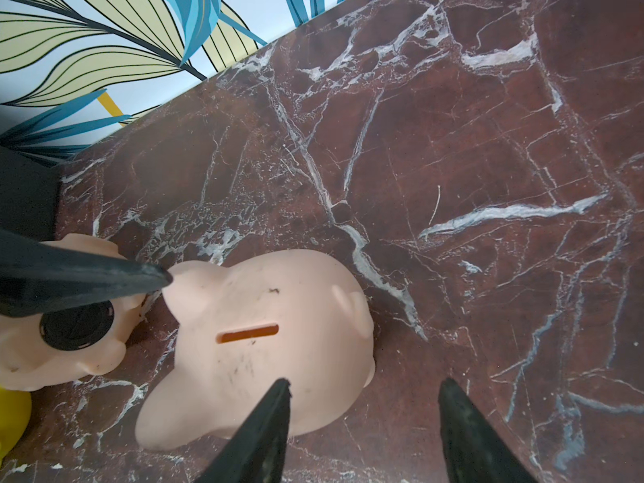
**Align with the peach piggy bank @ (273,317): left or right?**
Left

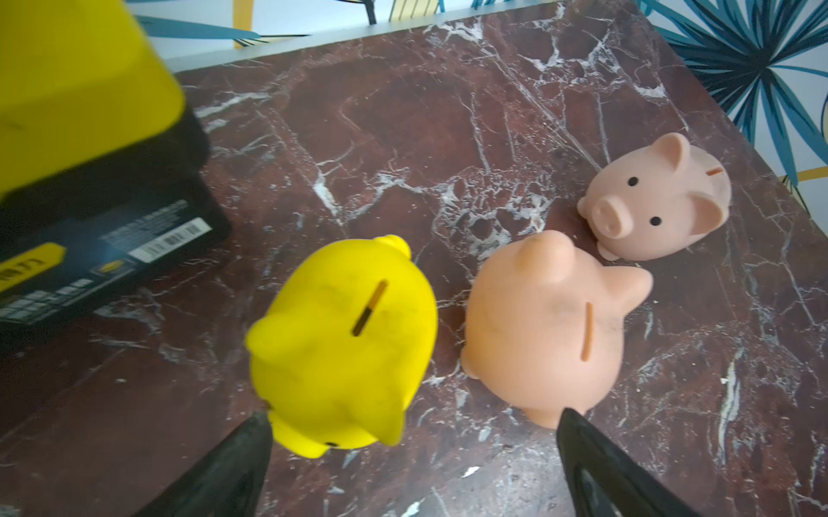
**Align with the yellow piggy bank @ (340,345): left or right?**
Left

